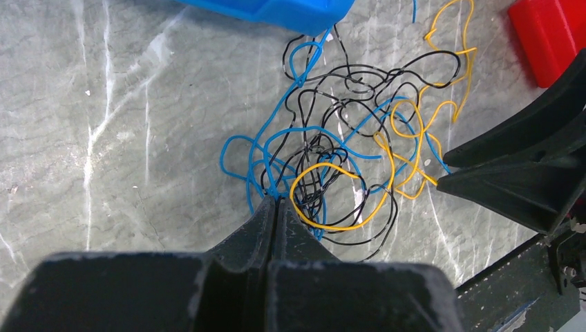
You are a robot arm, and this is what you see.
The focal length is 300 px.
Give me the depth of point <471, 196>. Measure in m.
0.236 m, roughly.
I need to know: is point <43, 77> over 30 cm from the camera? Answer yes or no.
no
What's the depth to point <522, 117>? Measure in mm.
Its depth is about 213 mm.
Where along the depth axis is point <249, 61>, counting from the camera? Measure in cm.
The camera is 20.1 cm from point <249, 61>.
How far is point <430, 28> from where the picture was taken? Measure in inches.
Looks like 10.6 in.
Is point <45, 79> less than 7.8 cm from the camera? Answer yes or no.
no
